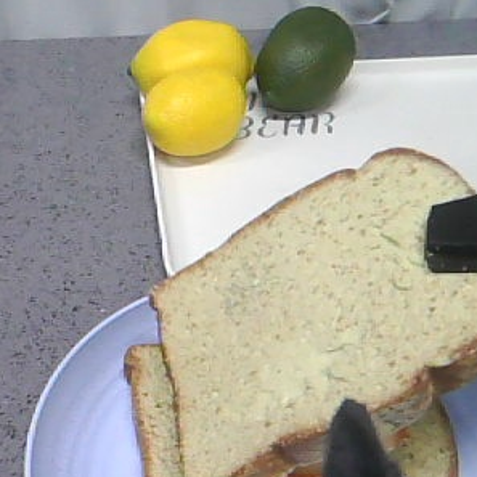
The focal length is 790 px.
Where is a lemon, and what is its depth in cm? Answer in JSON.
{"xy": [193, 44], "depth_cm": 55.0}
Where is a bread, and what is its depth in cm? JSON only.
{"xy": [318, 309], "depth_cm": 30.4}
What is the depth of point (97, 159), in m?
0.554
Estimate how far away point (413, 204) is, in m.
0.300
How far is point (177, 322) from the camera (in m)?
0.346
